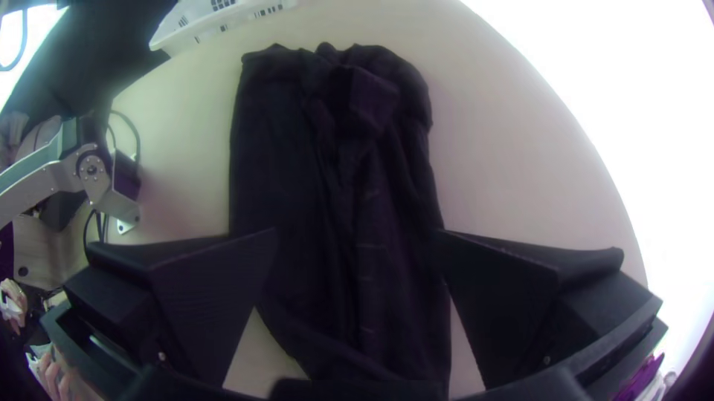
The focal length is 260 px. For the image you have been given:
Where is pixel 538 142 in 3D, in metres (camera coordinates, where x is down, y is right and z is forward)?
(-0.037, 0.245, 0.283)

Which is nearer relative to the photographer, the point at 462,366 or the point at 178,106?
the point at 462,366

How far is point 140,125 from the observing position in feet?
0.973

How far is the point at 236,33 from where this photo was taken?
0.380m

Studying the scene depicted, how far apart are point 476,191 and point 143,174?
42.6cm

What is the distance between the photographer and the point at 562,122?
300 millimetres

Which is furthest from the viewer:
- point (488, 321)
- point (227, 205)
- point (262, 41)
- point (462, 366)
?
point (262, 41)

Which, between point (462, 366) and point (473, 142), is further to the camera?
point (473, 142)

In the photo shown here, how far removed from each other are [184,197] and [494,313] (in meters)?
0.310

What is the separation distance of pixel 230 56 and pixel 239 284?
0.391 m

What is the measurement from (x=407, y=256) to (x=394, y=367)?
0.105 m

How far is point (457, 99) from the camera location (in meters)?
0.308

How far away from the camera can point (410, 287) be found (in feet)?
0.670

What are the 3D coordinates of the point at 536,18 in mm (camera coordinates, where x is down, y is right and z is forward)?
(-364, 428, 417)

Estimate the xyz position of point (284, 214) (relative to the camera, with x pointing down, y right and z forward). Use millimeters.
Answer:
(42, -70, 235)

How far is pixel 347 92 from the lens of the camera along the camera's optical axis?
0.237m

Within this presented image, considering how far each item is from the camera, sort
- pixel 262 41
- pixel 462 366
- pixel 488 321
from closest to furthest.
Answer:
pixel 488 321, pixel 462 366, pixel 262 41

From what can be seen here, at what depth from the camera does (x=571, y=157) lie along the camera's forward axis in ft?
0.905

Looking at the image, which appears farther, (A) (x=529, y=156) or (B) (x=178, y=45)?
(B) (x=178, y=45)

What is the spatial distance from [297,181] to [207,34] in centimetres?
38.1

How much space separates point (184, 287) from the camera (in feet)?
0.159

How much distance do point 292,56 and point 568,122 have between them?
0.431 meters

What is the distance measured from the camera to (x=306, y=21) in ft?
1.256
